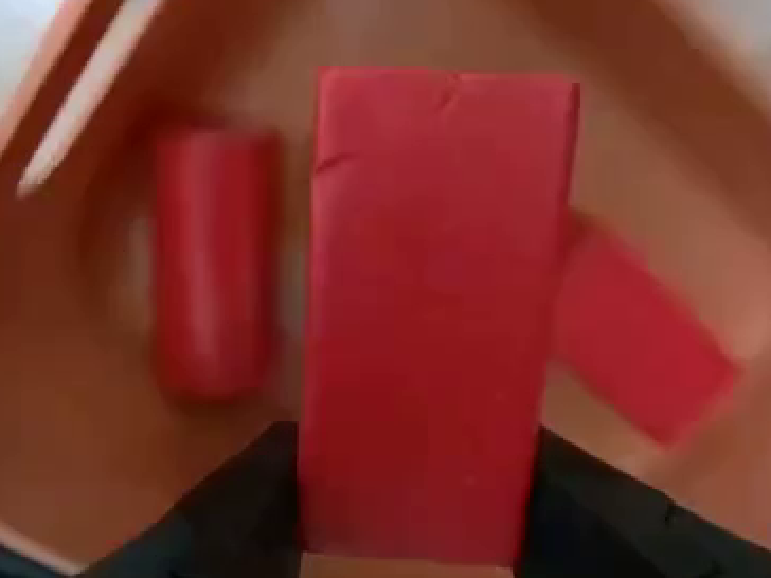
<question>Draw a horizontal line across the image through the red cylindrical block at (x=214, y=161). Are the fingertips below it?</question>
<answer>Yes.</answer>
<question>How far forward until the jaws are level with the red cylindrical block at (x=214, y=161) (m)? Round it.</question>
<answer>Roughly 0.05 metres ahead of the tips.</answer>
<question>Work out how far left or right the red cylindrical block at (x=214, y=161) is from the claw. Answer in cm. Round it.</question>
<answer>Around 3 centimetres left.</answer>
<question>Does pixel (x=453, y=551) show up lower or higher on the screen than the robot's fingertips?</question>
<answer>In the camera image, pixel (x=453, y=551) appears lower than the robot's fingertips.</answer>
